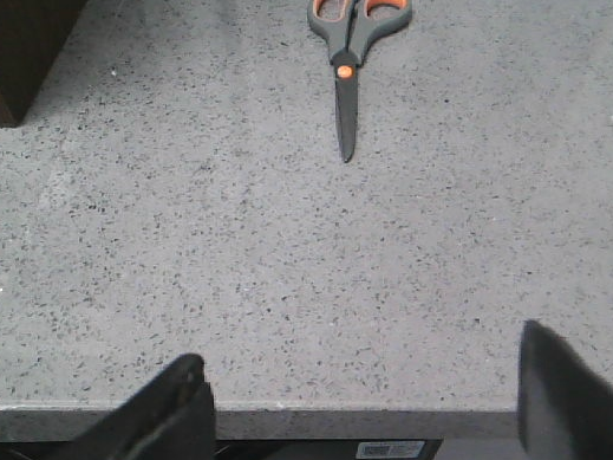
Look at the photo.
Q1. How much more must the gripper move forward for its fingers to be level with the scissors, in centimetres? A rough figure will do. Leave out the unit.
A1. 35

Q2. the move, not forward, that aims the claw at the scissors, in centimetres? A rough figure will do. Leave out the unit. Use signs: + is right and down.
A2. [-1, -6]

